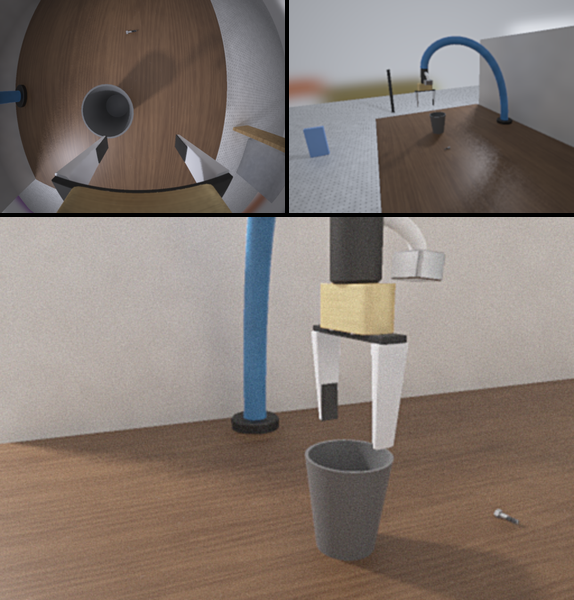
the depth at the cup located at [107, 111]?
(A) 122.3 cm
(B) 12.8 cm
(C) 27.1 cm
(D) 57.6 cm

C

Range to the bolt located at [130, 31]?
(A) 16.9 cm
(B) 11.5 cm
(C) 24.8 cm
(D) 7.8 cm

C

Now find how far the point at [68, 98] is from the cup located at [107, 111].
(A) 12.7 cm
(B) 8.2 cm
(C) 19.7 cm
(D) 30.7 cm

A

What depth does the camera see the point at [31, 145] at?
(A) 27.5 cm
(B) 13.6 cm
(C) 6.7 cm

A

